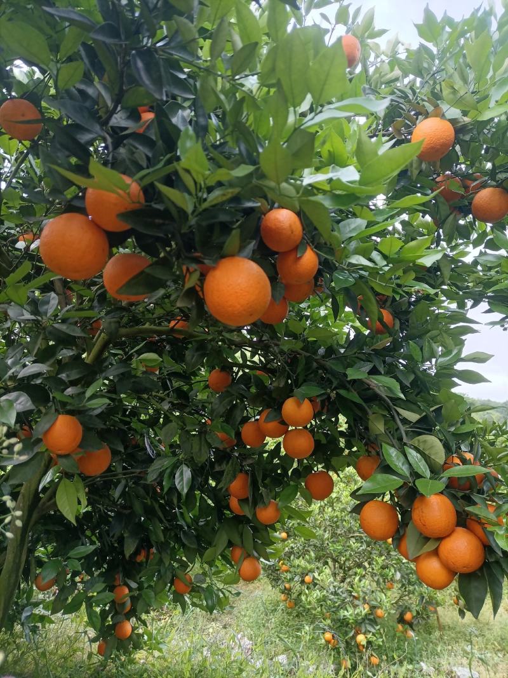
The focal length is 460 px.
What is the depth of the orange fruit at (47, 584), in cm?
166.2
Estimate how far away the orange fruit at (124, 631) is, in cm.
177.1
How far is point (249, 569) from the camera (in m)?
1.42
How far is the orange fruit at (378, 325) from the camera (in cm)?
115.8
